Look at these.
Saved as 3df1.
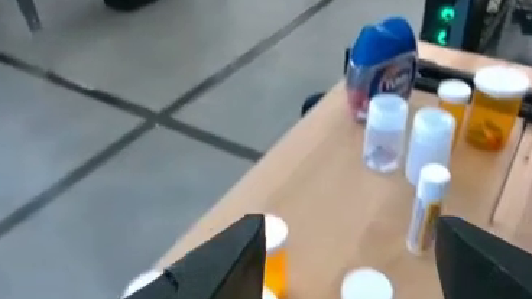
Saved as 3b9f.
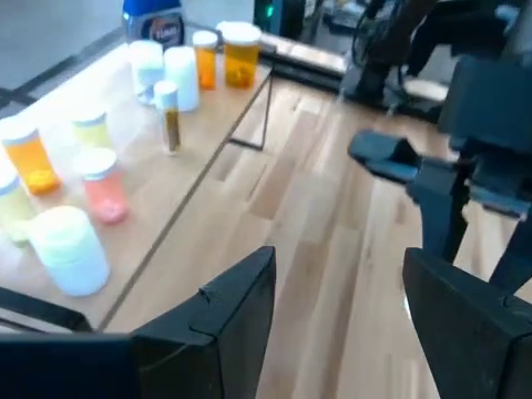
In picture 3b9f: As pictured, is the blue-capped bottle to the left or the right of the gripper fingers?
left

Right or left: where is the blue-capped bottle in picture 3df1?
right

